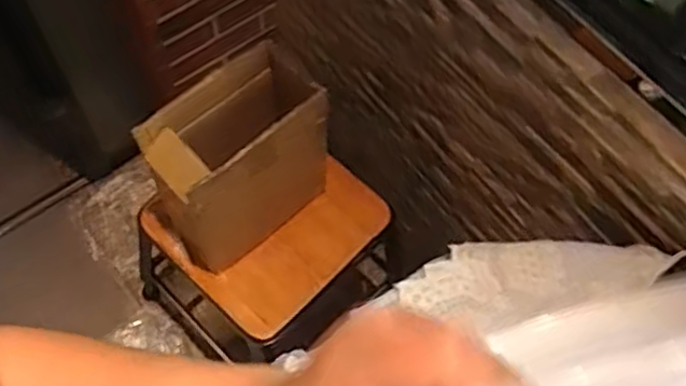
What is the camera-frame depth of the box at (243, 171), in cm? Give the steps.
Edges: (160, 215), (325, 91)
Physical span across the view ≈ 27.9 cm
Span in the image = √((325 − 160)² + (215 − 91)²) = 206 px
Focal length ≈ 730 px
Depth = focal length × physical span / span in the image = 730 × 27.9 / 206 = 98.9 cm
